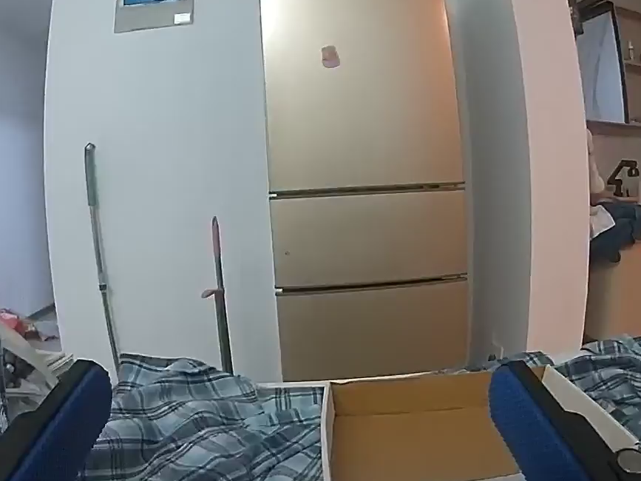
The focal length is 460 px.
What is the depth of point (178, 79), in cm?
162.2
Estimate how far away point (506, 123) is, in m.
1.381
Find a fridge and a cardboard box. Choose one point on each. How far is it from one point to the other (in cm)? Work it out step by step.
Fridge: pixel (361, 90), depth ≈ 114.4 cm
Cardboard box: pixel (406, 444), depth ≈ 37.3 cm
Gap in the image plane ≈ 56.2 cm
Depth gap = 114.4 - 37.3 = 77.1 cm
Total distance = sqrt(gap in the image plane^2 + depth gap^2) = sqrt(56.2^2 + 77.1^2) = 95.4 cm
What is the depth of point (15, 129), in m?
3.051
